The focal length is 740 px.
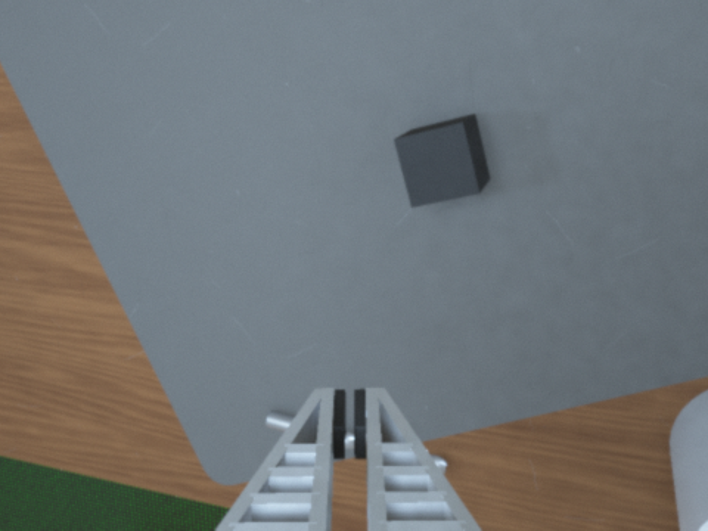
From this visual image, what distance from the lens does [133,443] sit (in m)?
0.470

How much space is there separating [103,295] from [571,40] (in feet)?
0.963

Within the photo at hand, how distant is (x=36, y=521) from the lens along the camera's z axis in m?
1.797

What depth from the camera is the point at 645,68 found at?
1.018 feet

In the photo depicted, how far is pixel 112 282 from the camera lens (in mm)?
435

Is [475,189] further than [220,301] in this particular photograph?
No

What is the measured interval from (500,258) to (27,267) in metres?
0.285

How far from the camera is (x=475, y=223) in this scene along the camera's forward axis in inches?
13.95

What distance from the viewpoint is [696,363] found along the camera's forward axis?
0.341m

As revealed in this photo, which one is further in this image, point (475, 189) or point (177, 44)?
point (177, 44)

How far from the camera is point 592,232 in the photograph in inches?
13.31

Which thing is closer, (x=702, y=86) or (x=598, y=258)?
(x=702, y=86)

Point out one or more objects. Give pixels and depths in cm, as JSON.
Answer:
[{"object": "cube", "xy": [443, 161], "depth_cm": 31.8}]

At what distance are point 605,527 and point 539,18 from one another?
0.255 metres

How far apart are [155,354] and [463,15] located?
259 millimetres

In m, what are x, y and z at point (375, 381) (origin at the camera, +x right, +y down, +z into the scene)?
(0.012, 0.062, 0.399)

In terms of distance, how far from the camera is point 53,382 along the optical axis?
47.5cm

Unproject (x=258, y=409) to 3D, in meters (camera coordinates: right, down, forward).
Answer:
(-0.055, 0.083, 0.429)
